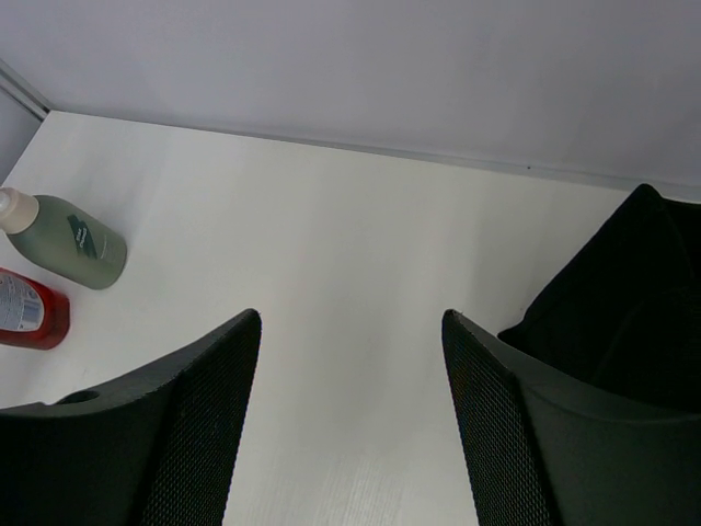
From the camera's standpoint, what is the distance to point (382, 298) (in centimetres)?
50.4

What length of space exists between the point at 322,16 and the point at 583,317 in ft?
1.192

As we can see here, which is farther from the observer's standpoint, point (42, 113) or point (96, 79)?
point (42, 113)

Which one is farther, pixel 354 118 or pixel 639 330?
pixel 354 118

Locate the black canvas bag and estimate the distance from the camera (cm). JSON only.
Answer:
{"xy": [630, 296], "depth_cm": 20.5}

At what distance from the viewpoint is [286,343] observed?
1.655ft

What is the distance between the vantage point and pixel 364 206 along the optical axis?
55.7 centimetres

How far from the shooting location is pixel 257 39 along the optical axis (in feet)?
1.544

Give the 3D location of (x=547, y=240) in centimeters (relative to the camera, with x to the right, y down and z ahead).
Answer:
(22.3, -3.0, 49.6)

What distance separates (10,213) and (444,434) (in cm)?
50.8

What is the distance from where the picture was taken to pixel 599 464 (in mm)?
56

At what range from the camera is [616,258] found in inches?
8.53

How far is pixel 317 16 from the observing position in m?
0.422

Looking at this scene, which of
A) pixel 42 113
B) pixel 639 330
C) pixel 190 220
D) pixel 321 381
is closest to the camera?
pixel 639 330

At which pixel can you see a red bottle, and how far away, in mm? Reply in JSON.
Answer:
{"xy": [27, 312], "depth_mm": 511}

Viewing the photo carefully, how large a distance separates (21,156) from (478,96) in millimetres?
737

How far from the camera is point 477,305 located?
0.482 m

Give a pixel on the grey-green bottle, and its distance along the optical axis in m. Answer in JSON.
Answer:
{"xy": [80, 243], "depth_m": 0.514}

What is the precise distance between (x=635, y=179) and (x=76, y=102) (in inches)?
33.10

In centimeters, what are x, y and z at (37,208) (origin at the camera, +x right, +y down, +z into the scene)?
(-35.1, -6.4, 46.8)
